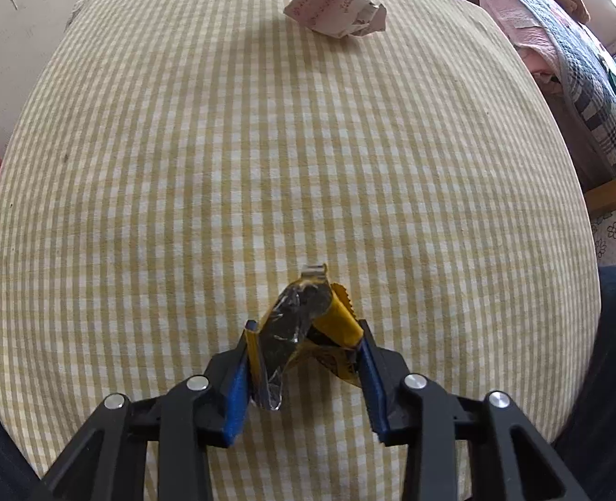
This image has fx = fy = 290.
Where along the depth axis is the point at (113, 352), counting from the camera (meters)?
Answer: Its depth is about 0.117 meters.
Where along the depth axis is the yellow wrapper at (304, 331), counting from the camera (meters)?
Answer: Its depth is about 0.084 meters.
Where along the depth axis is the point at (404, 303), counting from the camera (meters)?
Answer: Its depth is about 0.144 meters.
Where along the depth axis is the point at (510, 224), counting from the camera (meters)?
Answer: Its depth is about 0.166 meters.
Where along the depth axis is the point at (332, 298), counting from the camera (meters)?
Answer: Its depth is about 0.085 meters.
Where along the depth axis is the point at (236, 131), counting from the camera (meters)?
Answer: Its depth is about 0.149 meters.
